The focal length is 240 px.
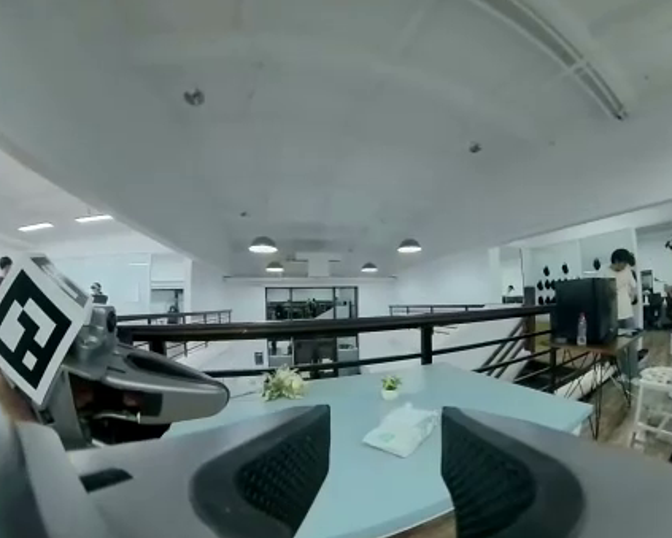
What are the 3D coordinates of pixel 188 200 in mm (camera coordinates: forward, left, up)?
(4020, 2616, 1215)

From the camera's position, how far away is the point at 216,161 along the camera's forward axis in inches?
140.57

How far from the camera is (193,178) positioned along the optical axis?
385.3 cm

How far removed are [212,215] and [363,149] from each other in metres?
3.344

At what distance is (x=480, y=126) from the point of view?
2732mm

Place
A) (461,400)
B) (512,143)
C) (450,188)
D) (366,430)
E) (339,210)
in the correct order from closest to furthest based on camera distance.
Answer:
(366,430)
(461,400)
(512,143)
(450,188)
(339,210)

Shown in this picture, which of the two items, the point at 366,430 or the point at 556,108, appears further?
the point at 556,108

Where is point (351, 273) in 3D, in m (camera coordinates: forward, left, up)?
(7.631, -0.496, -0.146)

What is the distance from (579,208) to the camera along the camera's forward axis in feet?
7.217

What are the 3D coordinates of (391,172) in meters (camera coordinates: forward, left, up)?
(4.062, -0.936, 1.737)

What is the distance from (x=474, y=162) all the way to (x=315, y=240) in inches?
181.49

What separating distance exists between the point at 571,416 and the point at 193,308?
6.255 m

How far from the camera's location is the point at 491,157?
3325 millimetres

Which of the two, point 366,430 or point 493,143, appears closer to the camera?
point 366,430

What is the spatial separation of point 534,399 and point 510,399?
0.082 meters

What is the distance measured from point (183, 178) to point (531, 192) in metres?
5.525

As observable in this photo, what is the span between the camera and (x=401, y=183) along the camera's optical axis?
172.50 inches

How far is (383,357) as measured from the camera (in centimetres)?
121.7

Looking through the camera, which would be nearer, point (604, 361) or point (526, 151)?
point (604, 361)

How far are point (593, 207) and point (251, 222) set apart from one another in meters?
6.484

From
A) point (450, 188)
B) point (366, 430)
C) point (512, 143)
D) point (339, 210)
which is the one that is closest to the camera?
point (366, 430)

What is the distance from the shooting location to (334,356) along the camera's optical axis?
310.15 inches

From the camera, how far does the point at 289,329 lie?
3.663 ft
